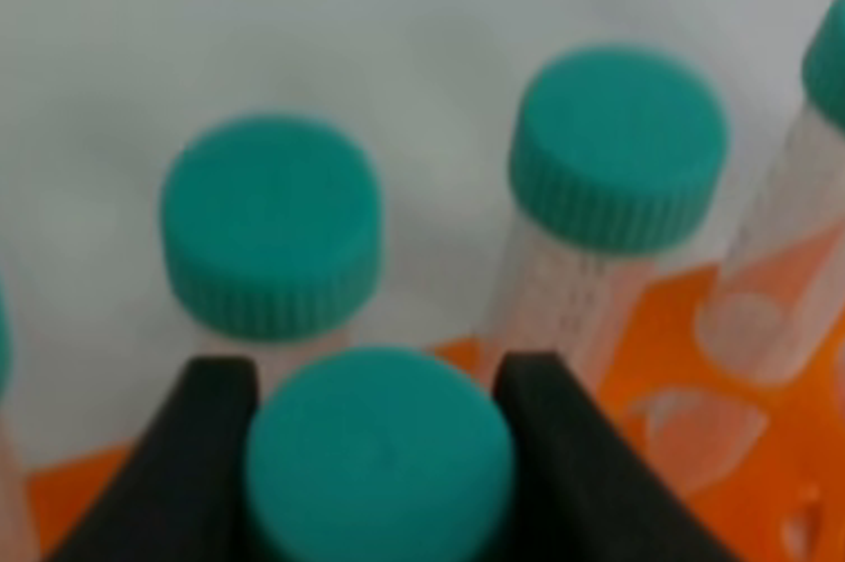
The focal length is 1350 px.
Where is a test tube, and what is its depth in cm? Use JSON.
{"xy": [377, 500], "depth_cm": 9.7}
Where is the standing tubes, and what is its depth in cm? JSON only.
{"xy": [272, 227], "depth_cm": 12.4}
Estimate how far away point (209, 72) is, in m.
0.31
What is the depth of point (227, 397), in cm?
11.0
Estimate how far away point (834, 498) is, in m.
0.19
